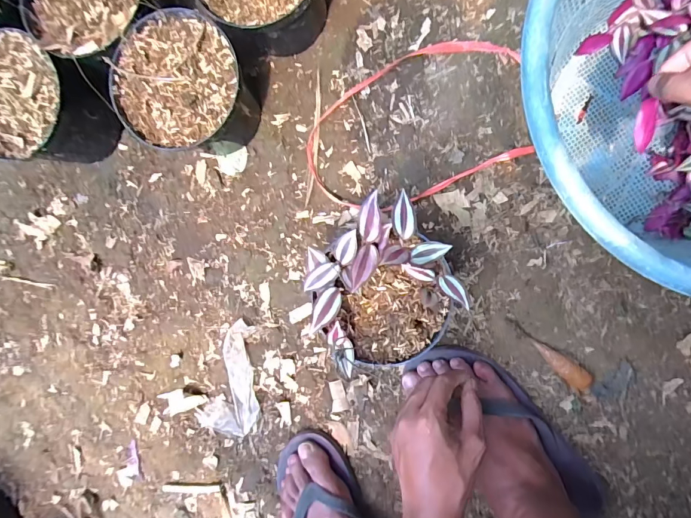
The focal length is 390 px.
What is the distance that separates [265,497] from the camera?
549mm

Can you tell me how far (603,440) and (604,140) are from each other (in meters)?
0.358

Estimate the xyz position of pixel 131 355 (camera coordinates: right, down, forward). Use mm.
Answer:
(-312, 142, 595)

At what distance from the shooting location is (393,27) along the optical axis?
1.652 ft

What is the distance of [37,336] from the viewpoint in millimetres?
629

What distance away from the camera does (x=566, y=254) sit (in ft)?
1.504

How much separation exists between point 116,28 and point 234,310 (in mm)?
352

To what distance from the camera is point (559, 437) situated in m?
0.440

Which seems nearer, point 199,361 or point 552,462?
point 552,462

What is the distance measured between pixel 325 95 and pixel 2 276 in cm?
55.3

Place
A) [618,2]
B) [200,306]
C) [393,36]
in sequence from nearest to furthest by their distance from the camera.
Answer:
[618,2] → [393,36] → [200,306]

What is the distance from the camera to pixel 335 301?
1.311 feet

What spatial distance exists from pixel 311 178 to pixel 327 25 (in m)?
0.195

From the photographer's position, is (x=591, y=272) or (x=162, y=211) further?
(x=162, y=211)

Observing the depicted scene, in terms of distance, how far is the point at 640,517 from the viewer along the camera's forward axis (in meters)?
0.430

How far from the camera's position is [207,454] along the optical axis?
574mm

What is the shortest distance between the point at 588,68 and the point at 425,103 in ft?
0.620

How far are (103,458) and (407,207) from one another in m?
0.606

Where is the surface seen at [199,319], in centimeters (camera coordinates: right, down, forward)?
(-20.5, 8.8, 56.9)

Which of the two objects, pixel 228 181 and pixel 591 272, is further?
pixel 228 181

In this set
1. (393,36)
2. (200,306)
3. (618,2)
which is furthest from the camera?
(200,306)

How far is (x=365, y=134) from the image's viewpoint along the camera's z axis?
20.14 inches

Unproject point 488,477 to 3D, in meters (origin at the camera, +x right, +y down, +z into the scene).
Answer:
(0.155, 0.237, 0.405)
